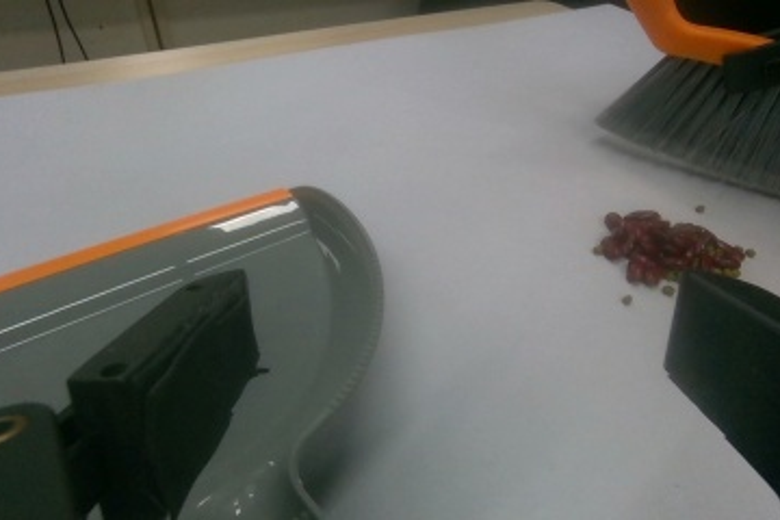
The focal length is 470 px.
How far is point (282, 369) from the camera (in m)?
0.18
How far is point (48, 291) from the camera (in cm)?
18.9
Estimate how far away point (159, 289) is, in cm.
19.6
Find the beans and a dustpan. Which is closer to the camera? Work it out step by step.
Beans: at (668, 245), depth ≈ 24.1 cm
Dustpan: at (113, 282), depth ≈ 19.6 cm
Comparison: 19.6 < 24.1
Closer to the camera: dustpan
